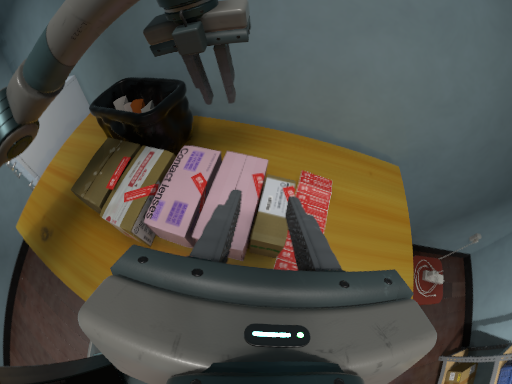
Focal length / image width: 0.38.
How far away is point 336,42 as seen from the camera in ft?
1.122

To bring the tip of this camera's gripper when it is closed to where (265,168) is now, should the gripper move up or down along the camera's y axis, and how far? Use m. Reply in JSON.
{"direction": "up", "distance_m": 0.061}

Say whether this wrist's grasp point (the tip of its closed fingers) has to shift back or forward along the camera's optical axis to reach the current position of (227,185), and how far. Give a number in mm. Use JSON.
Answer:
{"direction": "forward", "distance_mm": 166}

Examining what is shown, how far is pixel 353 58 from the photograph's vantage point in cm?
36.2

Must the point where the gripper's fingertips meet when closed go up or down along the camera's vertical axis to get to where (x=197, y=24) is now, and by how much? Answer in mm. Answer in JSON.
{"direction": "up", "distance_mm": 193}

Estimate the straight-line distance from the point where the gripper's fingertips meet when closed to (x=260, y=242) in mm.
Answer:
132

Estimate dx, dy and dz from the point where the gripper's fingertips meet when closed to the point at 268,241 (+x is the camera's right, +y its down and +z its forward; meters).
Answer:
(0.012, 0.068, 0.105)

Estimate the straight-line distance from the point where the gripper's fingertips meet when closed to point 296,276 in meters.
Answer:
0.137

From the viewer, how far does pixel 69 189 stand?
1.418 ft

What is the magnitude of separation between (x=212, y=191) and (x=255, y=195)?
0.082m

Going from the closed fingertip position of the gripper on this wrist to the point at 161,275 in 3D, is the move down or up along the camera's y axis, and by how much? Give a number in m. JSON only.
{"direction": "down", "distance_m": 0.018}

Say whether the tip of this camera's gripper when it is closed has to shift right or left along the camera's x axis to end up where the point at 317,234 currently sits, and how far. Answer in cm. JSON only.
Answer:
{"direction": "right", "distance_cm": 3.4}

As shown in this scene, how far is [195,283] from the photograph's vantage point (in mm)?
62

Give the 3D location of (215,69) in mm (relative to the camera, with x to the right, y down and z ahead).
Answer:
(-117, -353, 482)

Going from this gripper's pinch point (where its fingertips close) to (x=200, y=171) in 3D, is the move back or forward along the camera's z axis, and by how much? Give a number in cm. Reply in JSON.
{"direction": "forward", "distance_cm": 17.9}

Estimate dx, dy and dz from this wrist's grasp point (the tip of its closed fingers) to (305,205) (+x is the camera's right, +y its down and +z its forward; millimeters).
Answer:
(110, 20, 253)

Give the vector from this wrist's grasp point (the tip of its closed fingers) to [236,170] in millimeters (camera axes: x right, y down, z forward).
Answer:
(-48, -56, 186)

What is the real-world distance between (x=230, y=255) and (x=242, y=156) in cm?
20.6

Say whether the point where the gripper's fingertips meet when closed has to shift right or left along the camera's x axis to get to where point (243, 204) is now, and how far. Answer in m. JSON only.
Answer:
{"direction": "left", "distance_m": 0.031}

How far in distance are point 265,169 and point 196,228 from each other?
0.591 ft
